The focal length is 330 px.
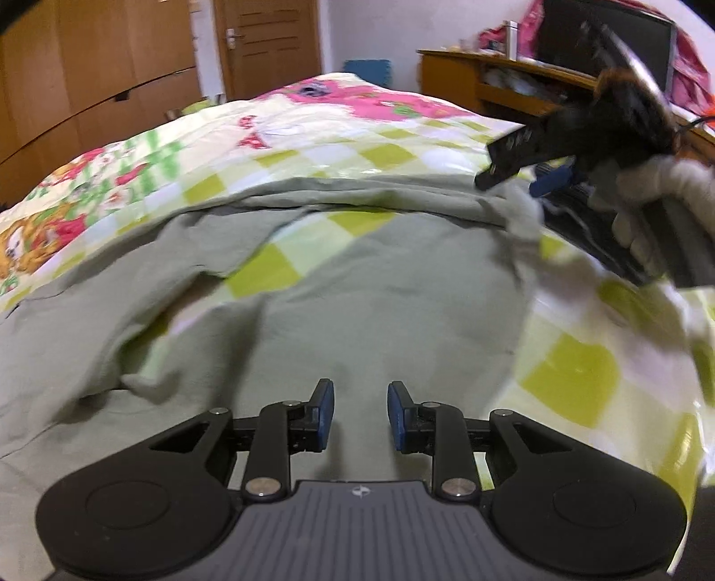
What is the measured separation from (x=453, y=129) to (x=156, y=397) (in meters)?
0.600

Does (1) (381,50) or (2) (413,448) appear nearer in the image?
(2) (413,448)

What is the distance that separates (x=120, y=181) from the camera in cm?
50.4

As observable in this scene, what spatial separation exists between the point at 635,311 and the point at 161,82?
7.369 ft

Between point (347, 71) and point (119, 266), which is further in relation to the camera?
point (347, 71)

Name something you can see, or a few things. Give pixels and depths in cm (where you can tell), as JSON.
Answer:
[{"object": "checked bedspread", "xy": [312, 148], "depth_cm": 42.8}, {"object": "monitor", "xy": [569, 37]}, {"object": "wooden desk", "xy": [491, 75], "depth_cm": 100.5}, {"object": "wooden wardrobe", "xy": [88, 68]}, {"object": "door", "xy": [267, 39], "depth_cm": 191.6}]

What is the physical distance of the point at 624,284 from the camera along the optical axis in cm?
22.3

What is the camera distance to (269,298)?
0.767 feet

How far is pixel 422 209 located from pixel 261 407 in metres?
0.224

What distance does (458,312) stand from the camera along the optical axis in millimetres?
216

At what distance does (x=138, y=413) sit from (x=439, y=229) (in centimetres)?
26.9

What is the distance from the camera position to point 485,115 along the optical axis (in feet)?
3.751

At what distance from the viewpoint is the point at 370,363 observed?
0.642 feet

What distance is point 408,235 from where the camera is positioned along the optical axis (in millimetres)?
271

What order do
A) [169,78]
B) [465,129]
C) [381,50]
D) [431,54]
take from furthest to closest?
1. [381,50]
2. [169,78]
3. [431,54]
4. [465,129]

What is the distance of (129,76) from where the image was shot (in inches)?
46.87

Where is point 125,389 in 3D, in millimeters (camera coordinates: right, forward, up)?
(-153, 173, -52)

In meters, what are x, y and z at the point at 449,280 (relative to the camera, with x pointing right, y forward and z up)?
(0.065, 0.237, 0.021)
